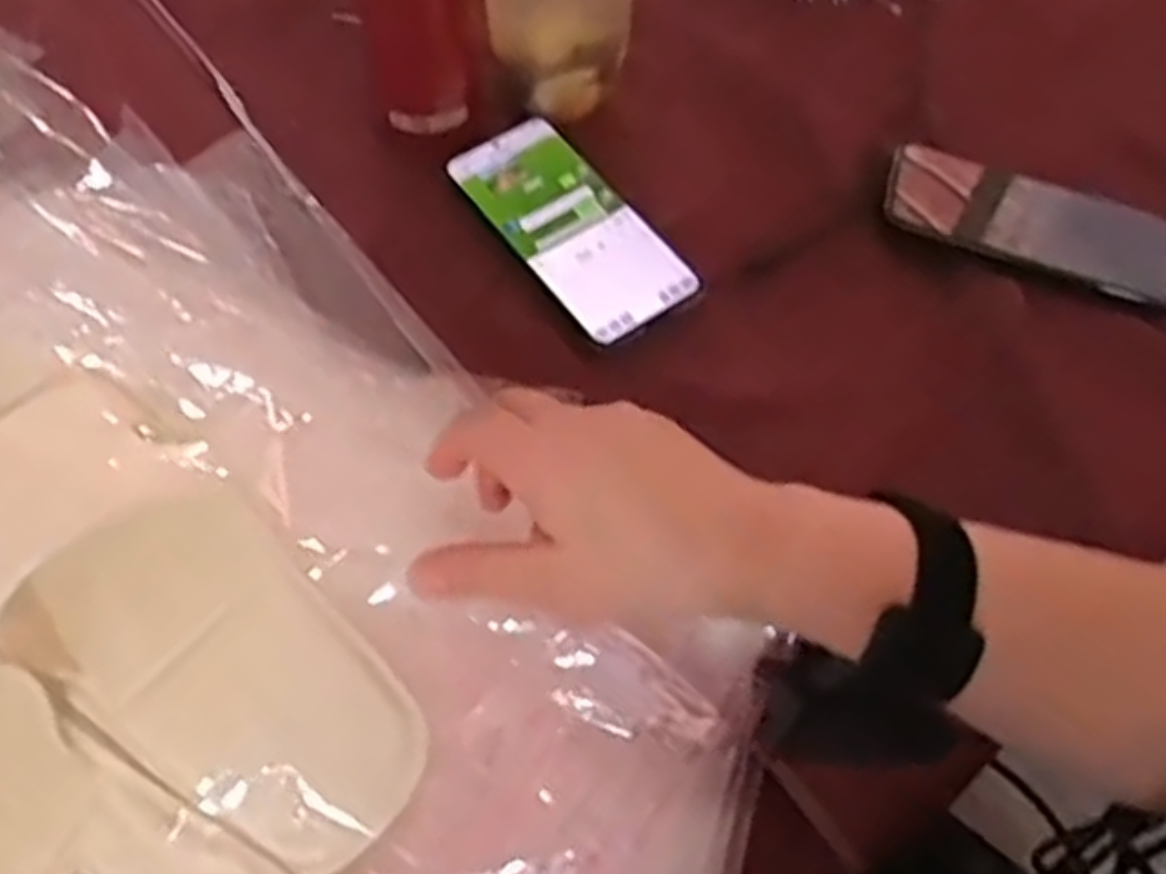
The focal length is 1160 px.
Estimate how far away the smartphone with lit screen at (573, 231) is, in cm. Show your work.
Edge pixels: (496, 136), (656, 320)
Real size ~ 13.8 cm
Apparent size = sqrt((656 - 496)**2 + (320 - 136)**2) = 244 px
Distance = focal length * real size / apparent size = 1160 * 13.8 / 244 = 65.6 cm
